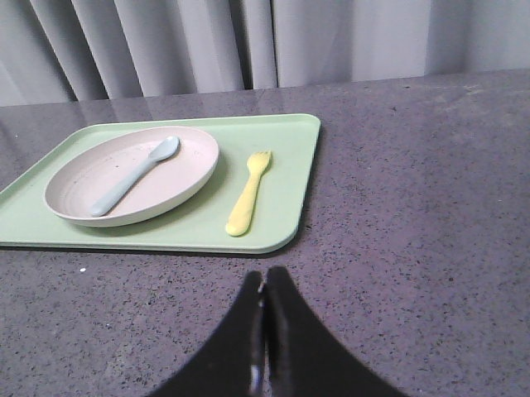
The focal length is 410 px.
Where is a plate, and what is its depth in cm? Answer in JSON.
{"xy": [100, 167], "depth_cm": 51.9}
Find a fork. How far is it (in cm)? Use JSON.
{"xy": [258, 161], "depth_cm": 46.9}
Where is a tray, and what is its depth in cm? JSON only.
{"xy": [192, 227], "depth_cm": 39.9}
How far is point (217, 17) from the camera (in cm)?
64.9
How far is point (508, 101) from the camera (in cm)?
51.6
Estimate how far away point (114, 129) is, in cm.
62.7
